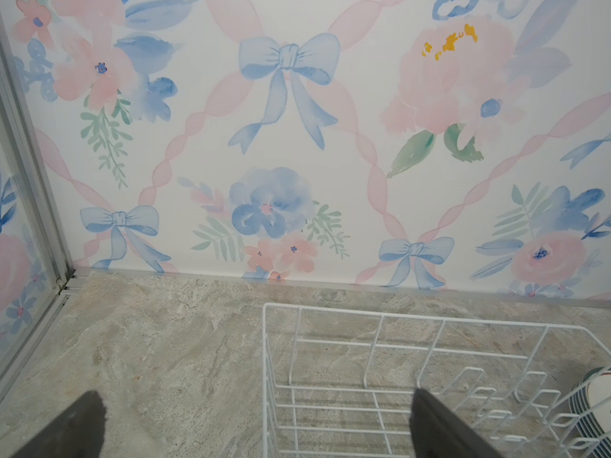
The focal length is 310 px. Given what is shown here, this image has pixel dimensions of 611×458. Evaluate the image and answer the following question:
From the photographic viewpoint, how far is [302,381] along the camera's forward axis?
457mm

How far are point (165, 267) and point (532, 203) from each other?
698 mm

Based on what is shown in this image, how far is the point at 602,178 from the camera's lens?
24.77 inches

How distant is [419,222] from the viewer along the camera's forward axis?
0.625 metres

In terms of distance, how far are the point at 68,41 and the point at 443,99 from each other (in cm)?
55.0

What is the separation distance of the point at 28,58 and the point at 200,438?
1.752 ft

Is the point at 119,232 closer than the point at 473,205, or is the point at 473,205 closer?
the point at 119,232

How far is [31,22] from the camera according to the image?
0.363 metres

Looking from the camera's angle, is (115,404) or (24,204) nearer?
(115,404)

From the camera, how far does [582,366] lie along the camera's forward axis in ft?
1.969

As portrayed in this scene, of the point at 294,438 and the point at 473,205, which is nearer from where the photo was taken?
the point at 294,438

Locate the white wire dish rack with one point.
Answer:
(396, 399)

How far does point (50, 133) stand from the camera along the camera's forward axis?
433 mm

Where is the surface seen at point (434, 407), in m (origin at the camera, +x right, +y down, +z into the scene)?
(0.033, 0.044, 0.089)

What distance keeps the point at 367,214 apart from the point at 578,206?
38.4 cm

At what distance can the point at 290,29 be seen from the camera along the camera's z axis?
16.93 inches

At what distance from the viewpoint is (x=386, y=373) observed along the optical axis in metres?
0.501

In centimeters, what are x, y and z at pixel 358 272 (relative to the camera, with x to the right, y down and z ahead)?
(10.1, 8.4, 66.4)
